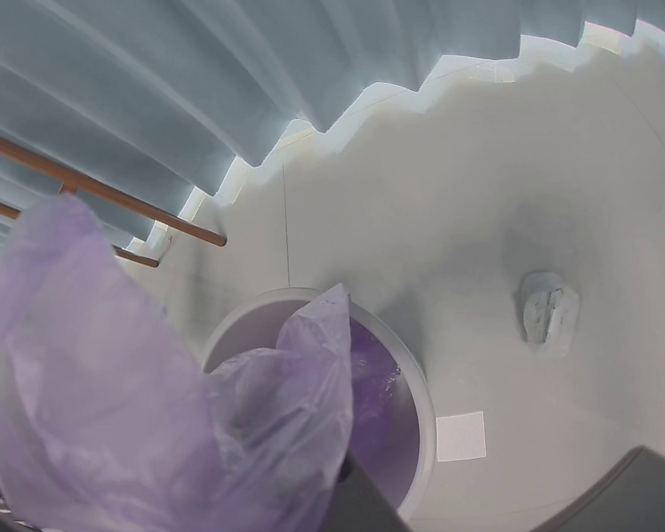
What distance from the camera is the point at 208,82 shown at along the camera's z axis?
0.404 m

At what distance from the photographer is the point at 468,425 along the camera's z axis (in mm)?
319

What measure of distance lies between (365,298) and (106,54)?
0.714m

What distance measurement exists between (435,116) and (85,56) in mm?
734

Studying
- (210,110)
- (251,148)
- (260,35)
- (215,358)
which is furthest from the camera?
(251,148)

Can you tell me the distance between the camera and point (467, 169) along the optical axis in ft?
1.391

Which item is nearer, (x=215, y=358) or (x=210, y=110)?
(x=215, y=358)

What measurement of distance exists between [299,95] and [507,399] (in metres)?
0.613

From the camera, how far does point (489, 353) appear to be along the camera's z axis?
0.338m

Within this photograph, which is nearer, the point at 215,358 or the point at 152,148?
the point at 215,358

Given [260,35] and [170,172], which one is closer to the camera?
[260,35]

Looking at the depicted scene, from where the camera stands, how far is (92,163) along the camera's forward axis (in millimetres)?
471

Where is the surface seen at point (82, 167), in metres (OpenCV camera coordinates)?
(-0.651, -0.261, 0.460)

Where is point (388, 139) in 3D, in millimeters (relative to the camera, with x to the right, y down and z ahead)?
(124, -263, 515)

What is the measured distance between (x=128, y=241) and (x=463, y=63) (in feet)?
3.856

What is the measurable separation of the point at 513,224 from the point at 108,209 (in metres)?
1.066

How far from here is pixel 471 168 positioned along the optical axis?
422 millimetres

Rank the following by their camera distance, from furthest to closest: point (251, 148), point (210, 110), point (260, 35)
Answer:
1. point (251, 148)
2. point (210, 110)
3. point (260, 35)

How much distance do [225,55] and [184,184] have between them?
0.424 m

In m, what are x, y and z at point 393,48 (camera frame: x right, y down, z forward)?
(0.134, -0.408, 0.404)

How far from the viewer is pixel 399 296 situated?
420 millimetres

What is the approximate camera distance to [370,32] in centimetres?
38.8

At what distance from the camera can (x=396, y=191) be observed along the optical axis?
18.69 inches
